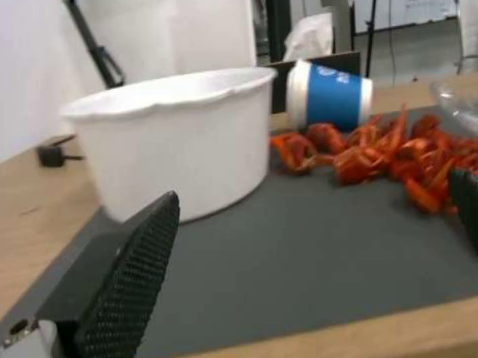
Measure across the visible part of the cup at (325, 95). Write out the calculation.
Actual size: about 12.7 cm
Endpoints: (287, 93), (371, 98)
Size in the image = sqrt((371 - 287)^2 + (98 - 93)^2) = 84 px
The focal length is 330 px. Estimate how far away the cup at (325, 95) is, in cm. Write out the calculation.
Depth = focal length * actual size / size in the image = 330 * 12.7 / 84 = 49.9 cm
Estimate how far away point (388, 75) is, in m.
2.77
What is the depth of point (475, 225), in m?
0.10
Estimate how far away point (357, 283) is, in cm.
21.8
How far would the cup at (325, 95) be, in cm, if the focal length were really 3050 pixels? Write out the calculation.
Depth = focal length * actual size / size in the image = 3050 * 12.7 / 84 = 461.1 cm
